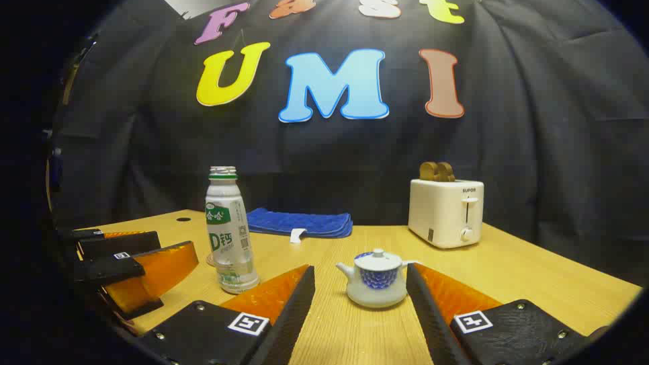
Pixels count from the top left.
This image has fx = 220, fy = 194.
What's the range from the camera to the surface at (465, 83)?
About 22.3 in from the camera.
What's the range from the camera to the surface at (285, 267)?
About 13.9 in from the camera.
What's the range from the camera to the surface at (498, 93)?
About 19.7 in from the camera.
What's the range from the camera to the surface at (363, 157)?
About 25.1 in from the camera.
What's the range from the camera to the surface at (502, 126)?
About 19.7 in from the camera.
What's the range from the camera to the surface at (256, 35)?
About 27.4 in from the camera.
